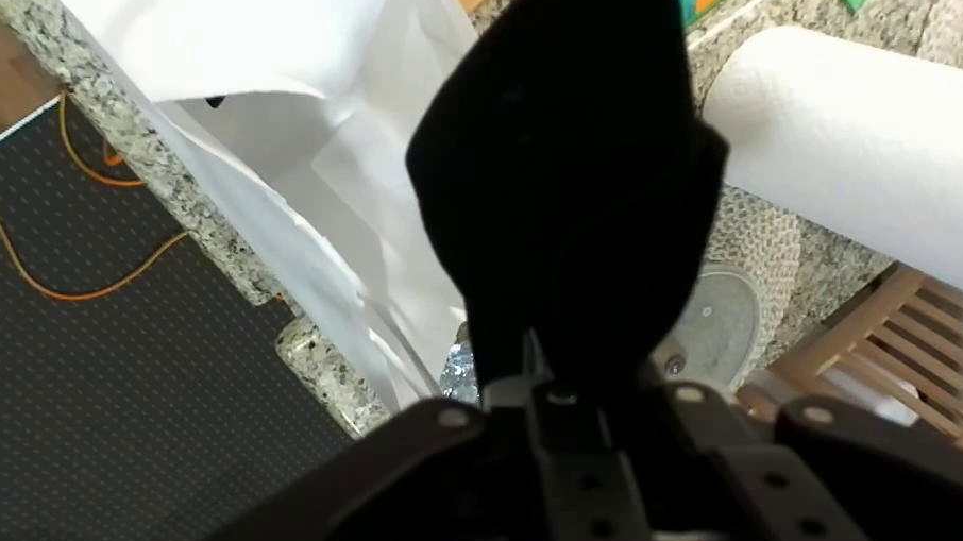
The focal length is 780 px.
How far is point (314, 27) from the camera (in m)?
0.309
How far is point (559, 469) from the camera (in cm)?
10.1
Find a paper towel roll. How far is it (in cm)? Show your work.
Location: (948, 163)
Opposite edges: (888, 254), (935, 63)
Size in pixels = sqrt((935 - 888)^2 + (254 - 63)^2) = 197 px
Real size: about 14.5 cm
Distance from the camera = focal length * real size / size in pixels = 780 * 14.5 / 197 = 57.4 cm
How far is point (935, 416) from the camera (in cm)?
158.7
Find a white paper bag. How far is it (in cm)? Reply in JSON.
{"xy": [277, 9], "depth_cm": 33.1}
